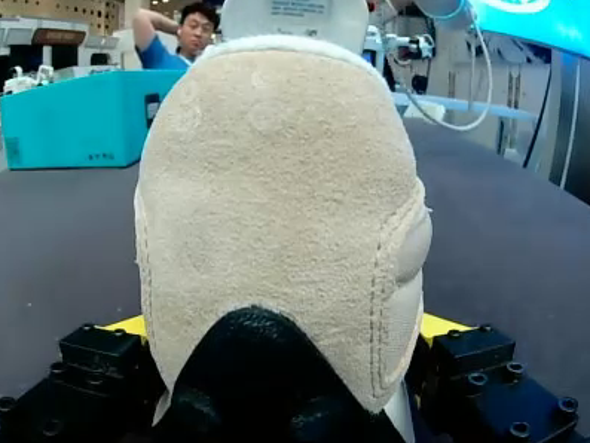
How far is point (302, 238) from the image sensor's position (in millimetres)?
65

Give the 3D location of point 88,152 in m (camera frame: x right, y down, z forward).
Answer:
(-0.309, -0.096, 0.388)

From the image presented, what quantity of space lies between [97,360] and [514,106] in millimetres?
4080

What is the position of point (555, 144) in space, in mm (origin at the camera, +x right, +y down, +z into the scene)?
(1503, -393, 1310)

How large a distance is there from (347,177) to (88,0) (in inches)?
334.82

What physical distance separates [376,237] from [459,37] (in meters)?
5.080

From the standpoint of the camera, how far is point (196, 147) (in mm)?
66

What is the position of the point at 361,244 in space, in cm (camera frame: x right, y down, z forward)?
(1.4, 0.5, 6.6)

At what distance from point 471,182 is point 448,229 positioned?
164 mm

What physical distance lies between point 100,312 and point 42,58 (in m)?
7.376

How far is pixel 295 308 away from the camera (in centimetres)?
6.4

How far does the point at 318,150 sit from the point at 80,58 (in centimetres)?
761.5

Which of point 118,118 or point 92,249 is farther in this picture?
point 118,118

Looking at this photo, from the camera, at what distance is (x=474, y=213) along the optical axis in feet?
0.895

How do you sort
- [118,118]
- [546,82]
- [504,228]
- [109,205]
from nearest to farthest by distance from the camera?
[504,228], [109,205], [118,118], [546,82]

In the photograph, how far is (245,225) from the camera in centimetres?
6.5

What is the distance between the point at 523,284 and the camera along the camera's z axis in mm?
169

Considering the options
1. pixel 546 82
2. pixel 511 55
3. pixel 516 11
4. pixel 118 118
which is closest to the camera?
pixel 118 118

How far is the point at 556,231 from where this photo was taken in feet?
0.759

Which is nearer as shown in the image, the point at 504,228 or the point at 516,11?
the point at 504,228

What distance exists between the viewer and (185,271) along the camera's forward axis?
66mm

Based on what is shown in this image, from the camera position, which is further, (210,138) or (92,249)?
(92,249)

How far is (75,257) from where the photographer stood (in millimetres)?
192
